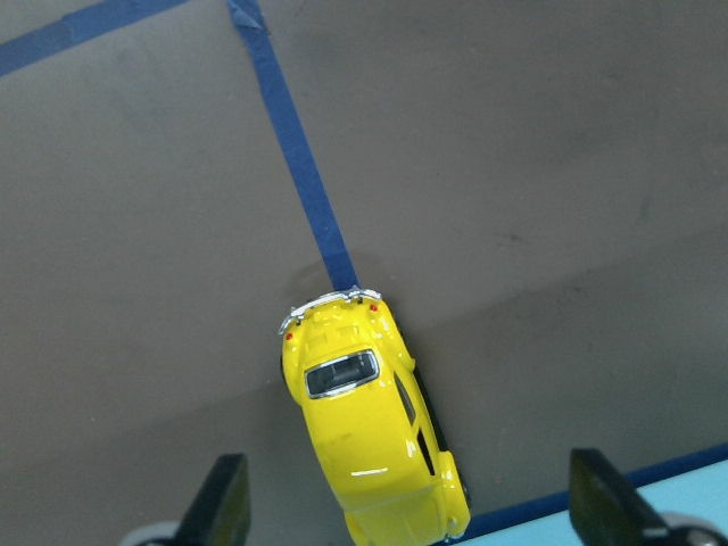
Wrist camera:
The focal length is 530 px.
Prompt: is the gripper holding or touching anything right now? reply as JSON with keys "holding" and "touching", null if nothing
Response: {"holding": null, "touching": null}

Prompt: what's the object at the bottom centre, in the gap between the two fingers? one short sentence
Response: It's a yellow toy car.

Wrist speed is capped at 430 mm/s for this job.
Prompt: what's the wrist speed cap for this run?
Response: 430 mm/s

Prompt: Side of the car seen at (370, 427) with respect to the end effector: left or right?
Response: left

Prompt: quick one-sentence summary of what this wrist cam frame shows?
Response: A yellow toy car sits on a grey-brown surface marked with blue tape, with dark gripper fingers at the bottom left and right edges.

